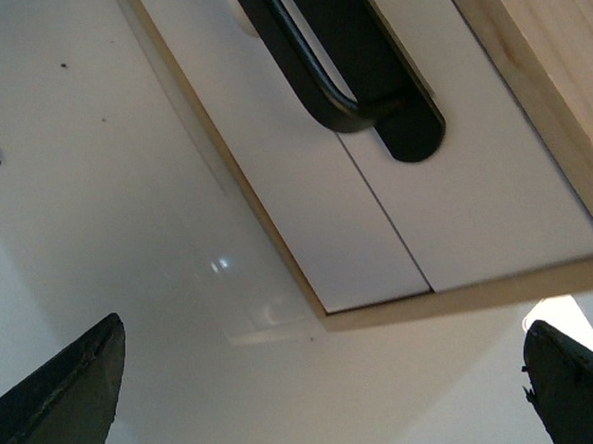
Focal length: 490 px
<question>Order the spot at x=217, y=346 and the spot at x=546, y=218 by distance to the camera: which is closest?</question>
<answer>The spot at x=546, y=218.</answer>
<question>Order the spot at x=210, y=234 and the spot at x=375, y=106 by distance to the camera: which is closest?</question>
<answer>The spot at x=375, y=106.</answer>
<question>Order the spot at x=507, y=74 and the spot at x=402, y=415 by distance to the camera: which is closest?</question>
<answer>The spot at x=507, y=74.</answer>
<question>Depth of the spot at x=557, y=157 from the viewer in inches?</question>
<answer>5.8 in.</answer>
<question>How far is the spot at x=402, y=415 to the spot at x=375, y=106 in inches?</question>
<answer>10.0 in.</answer>
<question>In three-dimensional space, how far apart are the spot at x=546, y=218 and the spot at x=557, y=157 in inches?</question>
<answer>0.9 in.</answer>
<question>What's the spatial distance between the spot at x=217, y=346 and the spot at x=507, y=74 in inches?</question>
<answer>8.9 in.</answer>
